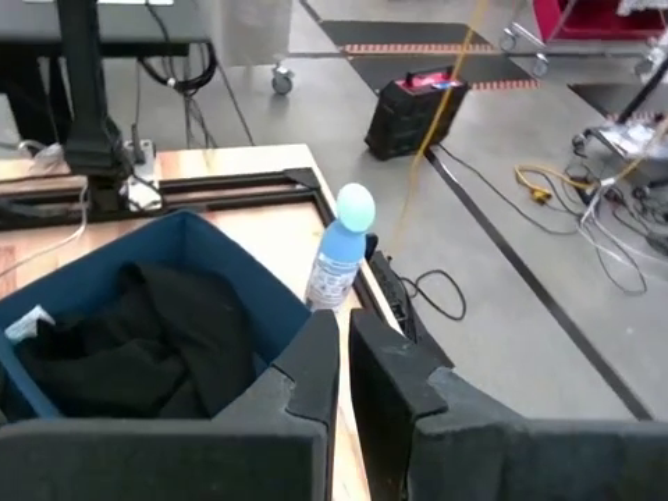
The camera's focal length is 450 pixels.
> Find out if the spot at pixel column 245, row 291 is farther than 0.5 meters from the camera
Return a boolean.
true
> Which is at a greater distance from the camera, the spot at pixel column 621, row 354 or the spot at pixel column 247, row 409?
the spot at pixel column 621, row 354
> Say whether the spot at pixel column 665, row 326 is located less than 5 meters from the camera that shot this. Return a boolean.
true
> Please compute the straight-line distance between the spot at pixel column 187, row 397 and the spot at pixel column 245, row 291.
0.171 meters
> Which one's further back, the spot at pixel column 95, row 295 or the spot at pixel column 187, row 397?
the spot at pixel column 95, row 295
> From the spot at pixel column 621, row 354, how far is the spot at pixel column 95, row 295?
2.037 meters
